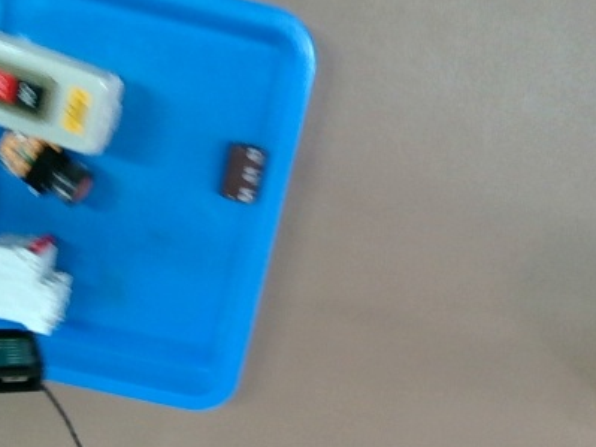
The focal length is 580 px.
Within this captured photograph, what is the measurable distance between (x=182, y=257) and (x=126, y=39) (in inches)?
6.97

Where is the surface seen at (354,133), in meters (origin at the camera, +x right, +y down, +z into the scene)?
(0.044, -0.070, 0.467)

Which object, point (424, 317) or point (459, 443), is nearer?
point (424, 317)

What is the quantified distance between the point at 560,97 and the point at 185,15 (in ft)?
0.963

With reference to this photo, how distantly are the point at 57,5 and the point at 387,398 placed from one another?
428 mm

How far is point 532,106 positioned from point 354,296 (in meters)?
0.206

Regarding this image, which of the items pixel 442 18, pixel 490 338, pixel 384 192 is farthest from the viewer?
pixel 490 338

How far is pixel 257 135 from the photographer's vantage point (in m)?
0.462

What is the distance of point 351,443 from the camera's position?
541 millimetres

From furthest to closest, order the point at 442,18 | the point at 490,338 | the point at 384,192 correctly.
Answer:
the point at 490,338, the point at 384,192, the point at 442,18

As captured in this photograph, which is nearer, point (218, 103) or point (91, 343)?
point (218, 103)

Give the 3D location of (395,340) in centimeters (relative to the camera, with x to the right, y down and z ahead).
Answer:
(8.6, 10.4, 51.6)

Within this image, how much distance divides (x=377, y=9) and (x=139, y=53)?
0.181 m

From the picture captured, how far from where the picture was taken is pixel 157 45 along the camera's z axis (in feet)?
1.451

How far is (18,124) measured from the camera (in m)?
0.402

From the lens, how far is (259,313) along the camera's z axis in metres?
0.503

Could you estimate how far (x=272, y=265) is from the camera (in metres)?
0.492

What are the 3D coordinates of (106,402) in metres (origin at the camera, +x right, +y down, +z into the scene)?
(-0.178, 0.167, 0.518)

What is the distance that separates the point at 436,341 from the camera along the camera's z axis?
518mm

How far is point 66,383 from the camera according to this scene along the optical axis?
0.478m

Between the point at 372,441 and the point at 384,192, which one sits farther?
the point at 372,441

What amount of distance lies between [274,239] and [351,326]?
10.5 centimetres

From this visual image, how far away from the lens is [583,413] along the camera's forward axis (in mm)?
544
